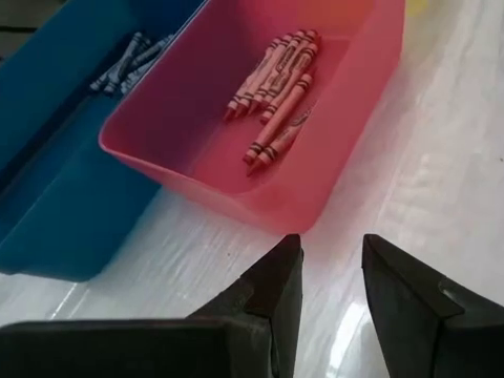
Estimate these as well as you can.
the red tray at 182,158 offset from gripper (L/R) (m):
left: 0.10
tool tip to the red tray at 182,158 along axis (m):
0.14
